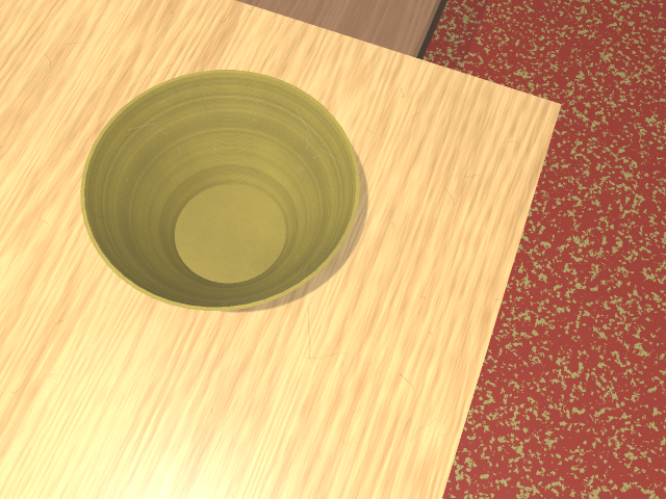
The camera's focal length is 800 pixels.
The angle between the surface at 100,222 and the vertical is 29°.
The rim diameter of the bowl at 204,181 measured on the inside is 4 inches.
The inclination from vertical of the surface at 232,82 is 27°.
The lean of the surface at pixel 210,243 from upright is 90°.
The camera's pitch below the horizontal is 65°.
